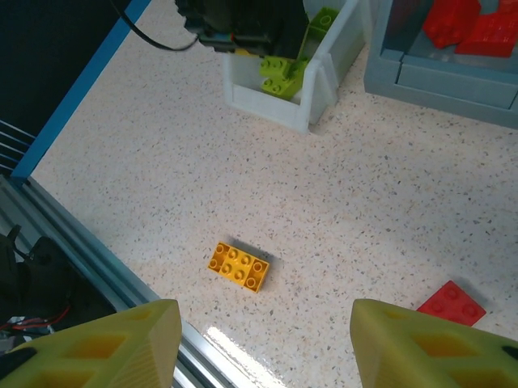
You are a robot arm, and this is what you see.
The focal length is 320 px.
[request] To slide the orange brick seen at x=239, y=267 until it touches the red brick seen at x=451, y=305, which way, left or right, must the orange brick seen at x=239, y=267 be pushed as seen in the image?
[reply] right
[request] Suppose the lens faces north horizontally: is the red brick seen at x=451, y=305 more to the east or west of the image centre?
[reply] east
